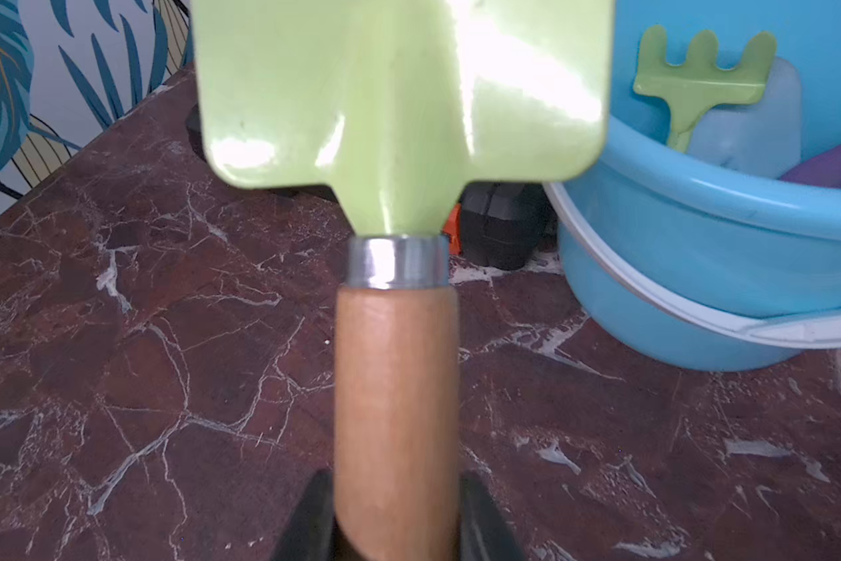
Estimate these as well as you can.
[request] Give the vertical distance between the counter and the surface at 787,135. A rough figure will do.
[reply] Around 9 cm.
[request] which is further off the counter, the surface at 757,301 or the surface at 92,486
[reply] The surface at 757,301.
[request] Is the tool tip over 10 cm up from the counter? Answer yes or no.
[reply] Yes.
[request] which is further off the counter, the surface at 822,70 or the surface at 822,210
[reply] The surface at 822,210.
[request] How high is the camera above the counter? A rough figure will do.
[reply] Around 31 cm.
